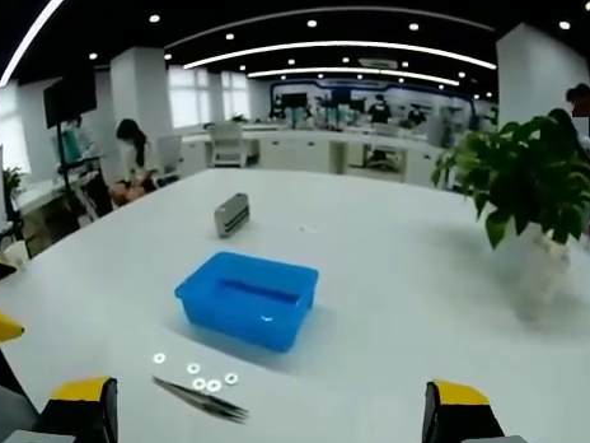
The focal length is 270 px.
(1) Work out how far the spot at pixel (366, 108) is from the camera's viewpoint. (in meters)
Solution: 5.216
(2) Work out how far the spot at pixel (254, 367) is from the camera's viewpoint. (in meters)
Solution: 0.275
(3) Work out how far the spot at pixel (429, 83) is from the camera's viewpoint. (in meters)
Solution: 4.773
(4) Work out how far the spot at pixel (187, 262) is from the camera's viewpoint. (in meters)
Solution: 0.489
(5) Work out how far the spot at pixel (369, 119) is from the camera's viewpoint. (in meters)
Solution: 5.172
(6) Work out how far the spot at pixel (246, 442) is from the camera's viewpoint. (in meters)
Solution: 0.187
